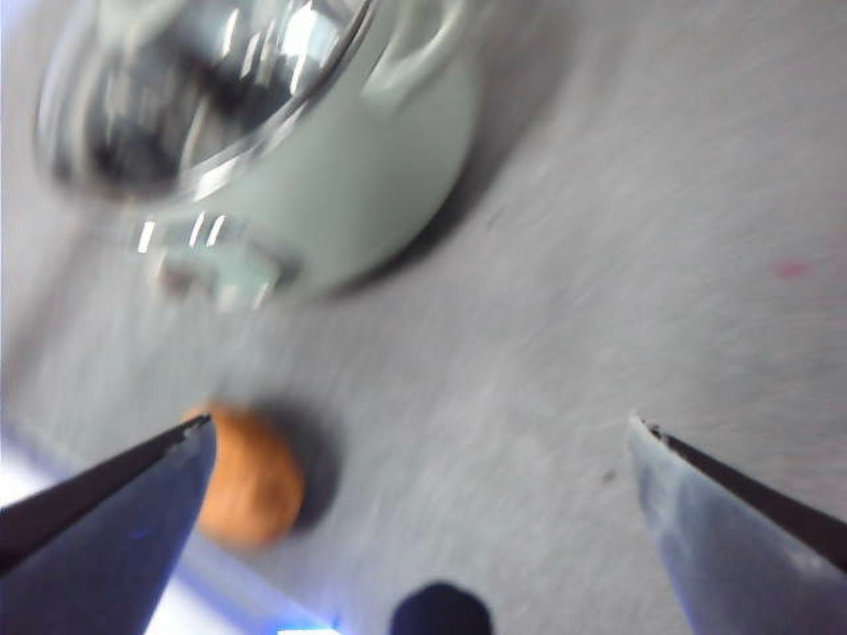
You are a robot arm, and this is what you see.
How far does the hand need to go straight ahead to be even with the pot handle (cm)? Tell me briefly.
About 18.2 centimeters along the axis.
The pot handle, left of the hand or right of it? Answer in a sentence.
Pretty sure it's left.
